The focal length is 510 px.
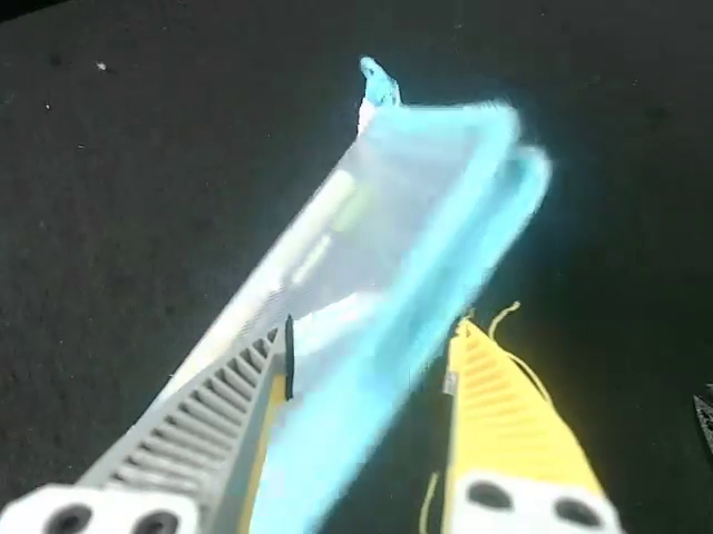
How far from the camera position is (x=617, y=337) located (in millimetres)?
271

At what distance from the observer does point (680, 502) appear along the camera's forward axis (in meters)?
0.25

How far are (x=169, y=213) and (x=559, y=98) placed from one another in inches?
9.65

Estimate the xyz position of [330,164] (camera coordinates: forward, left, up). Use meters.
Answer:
(0.307, 0.008, 0.059)

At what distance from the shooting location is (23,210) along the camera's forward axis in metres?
0.32

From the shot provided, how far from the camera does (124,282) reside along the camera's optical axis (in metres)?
0.30

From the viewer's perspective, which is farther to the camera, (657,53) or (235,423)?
(657,53)

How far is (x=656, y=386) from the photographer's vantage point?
26.4cm

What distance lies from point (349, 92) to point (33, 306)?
0.23 meters

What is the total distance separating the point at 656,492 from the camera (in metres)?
0.25

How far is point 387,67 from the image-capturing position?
0.32m

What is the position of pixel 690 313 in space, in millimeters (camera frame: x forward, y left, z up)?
(271, -185, -28)

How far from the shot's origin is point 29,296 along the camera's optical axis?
0.987 feet

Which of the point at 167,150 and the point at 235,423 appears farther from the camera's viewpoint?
the point at 167,150

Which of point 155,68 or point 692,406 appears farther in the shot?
point 155,68

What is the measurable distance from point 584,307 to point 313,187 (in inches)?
6.56

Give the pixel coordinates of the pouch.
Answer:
(411,211)

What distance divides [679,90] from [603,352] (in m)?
0.17
